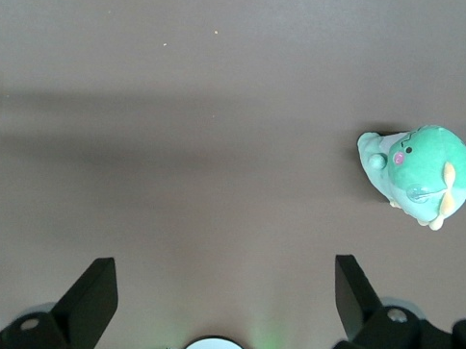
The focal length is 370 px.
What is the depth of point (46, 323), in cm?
10.4
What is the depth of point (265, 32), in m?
0.584
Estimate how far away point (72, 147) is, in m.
0.629
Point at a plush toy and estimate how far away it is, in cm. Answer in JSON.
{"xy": [420, 168], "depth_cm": 45.4}
